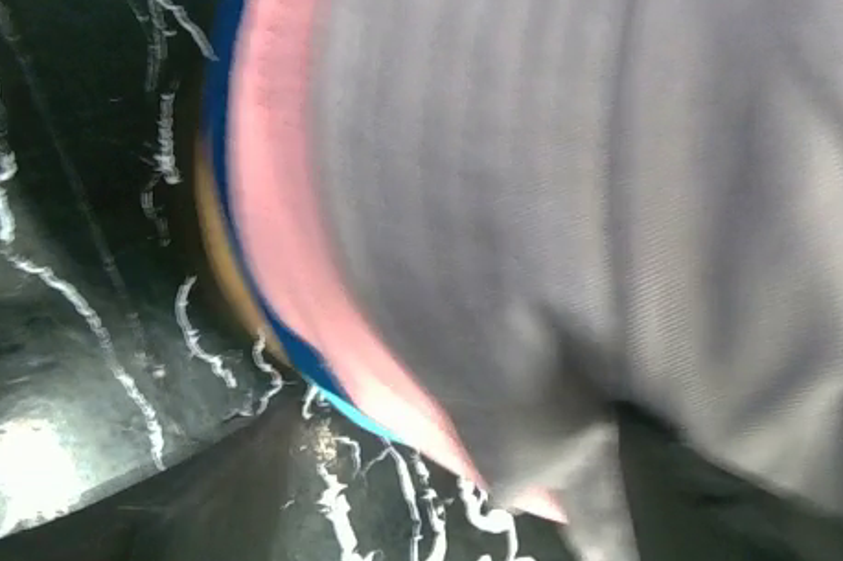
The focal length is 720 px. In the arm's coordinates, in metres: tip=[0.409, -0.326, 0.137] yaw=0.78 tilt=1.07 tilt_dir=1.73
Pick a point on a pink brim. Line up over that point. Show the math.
Pink brim: at (289, 205)
Where the gripper would land: (457, 412)
Error right in the picture ≈ -0.026 m
Error up in the picture ≈ 0.042 m
Picture right, in the arm's axes = (cos(yaw), sin(yaw)) = (cos(0.78), sin(0.78)) = (0.711, 0.703)
Picture up, in the arm's axes = (-sin(yaw), cos(yaw)) = (-0.703, 0.711)
Move = error right * picture right + error up * picture up = -0.026 * (0.711, 0.703) + 0.042 * (-0.703, 0.711) = (-0.048, 0.012) m
New position = tip + move = (0.409, -0.326) + (-0.048, 0.012) = (0.361, -0.314) m
Length of the move = sqrt((-0.048)^2 + 0.012^2) = 0.049 m
Lined up to begin with (within 0.02 m)? 0.049 >= 0.02, so no
